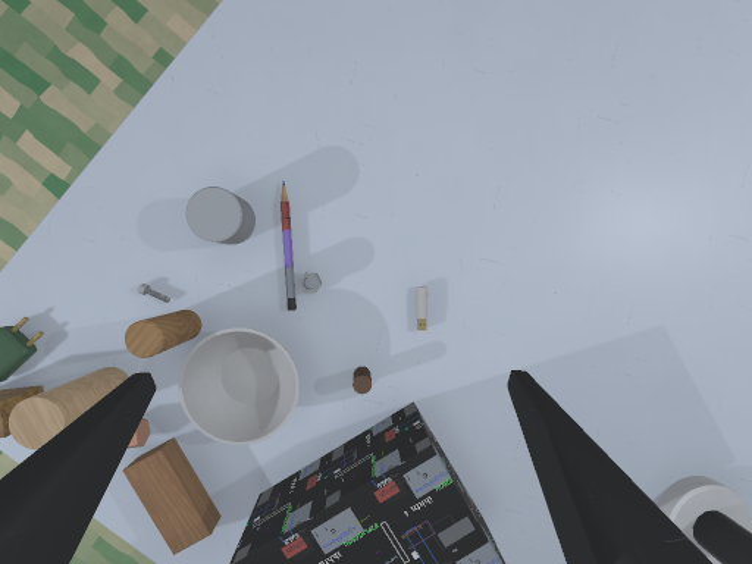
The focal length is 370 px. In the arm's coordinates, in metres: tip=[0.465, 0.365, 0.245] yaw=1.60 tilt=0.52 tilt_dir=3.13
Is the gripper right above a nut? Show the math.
Nut: at (303, 282)
Going straight down, the gripper lands at: (351, 298)
Offset right in the image ≈ -0.047 m
Offset up in the image ≈ 0.016 m
Image right, in the arm's axes = (cos(yaw), sin(yaw)) = (cos(1.60), sin(1.60)) = (-0.029, 1.000)
Image up, in the arm's axes = (-sin(yaw), cos(yaw)) = (-1.000, -0.029)
Move = offset right · image right + offset up · image up = -0.047 · (-0.029, 1.000) + 0.016 · (-1.000, -0.029) = (-0.015, -0.047) m
Goal = tip + move = (0.465, 0.365) + (-0.015, -0.047) = (0.450, 0.318) m
Length of the move = √((-0.015)² + (-0.047)²) = 0.049 m
Lined up (within 0.02 m)? 0.049 ≥ 0.02, so no
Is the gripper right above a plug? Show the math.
Plug: at (422, 307)
Going straight down, the gripper lands at: (351, 298)
Offset right in the image ≈ 0.070 m
Offset up in the image ≈ -0.009 m
Image right, in the arm's axes = (cos(yaw), sin(yaw)) = (cos(1.60), sin(1.60)) = (-0.029, 1.000)
Image up, in the arm's axes = (-sin(yaw), cos(yaw)) = (-1.000, -0.029)
Move = offset right · image right + offset up · image up = 0.070 · (-0.029, 1.000) + (-0.009) · (-1.000, -0.029) = (0.007, 0.070) m
Goal = tip + move = (0.465, 0.365) + (0.007, 0.070) = (0.472, 0.435) m
Length of the move = √(0.007² + 0.070²) = 0.070 m
Lined up (within 0.02 m)? 0.070 ≥ 0.02, so no
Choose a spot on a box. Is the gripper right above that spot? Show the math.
Box: at (372, 505)
Going straight down, the gripper lands at: (351, 298)
Offset right in the image ≈ 0.017 m
Offset up in the image ≈ -0.155 m
Image right, in the arm's axes = (cos(yaw), sin(yaw)) = (cos(1.60), sin(1.60)) = (-0.029, 1.000)
Image up, in the arm's axes = (-sin(yaw), cos(yaw)) = (-1.000, -0.029)
Move = offset right · image right + offset up · image up = 0.017 · (-0.029, 1.000) + (-0.155) · (-1.000, -0.029) = (0.155, 0.021) m
Goal = tip + move = (0.465, 0.365) + (0.155, 0.021) = (0.620, 0.386) m
Length of the move = √(0.155² + 0.021²) = 0.156 m
Lined up (within 0.02 m)? 0.156 ≥ 0.02, so no
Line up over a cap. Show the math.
Cap: at (362, 379)
Going straight down, the gripper lands at: (351, 298)
Offset right in the image ≈ 0.010 m
Offset up in the image ≈ -0.074 m
Image right, in the arm's axes = (cos(yaw), sin(yaw)) = (cos(1.60), sin(1.60)) = (-0.029, 1.000)
Image up, in the arm's axes = (-sin(yaw), cos(yaw)) = (-1.000, -0.029)
Move = offset right · image right + offset up · image up = 0.010 · (-0.029, 1.000) + (-0.074) · (-1.000, -0.029) = (0.074, 0.012) m
Goal = tip + move = (0.465, 0.365) + (0.074, 0.012) = (0.539, 0.377) m
Length of the move = √(0.074² + 0.012²) = 0.075 m
Already lined up (within 0.02 m)? 0.075 ≥ 0.02, so no
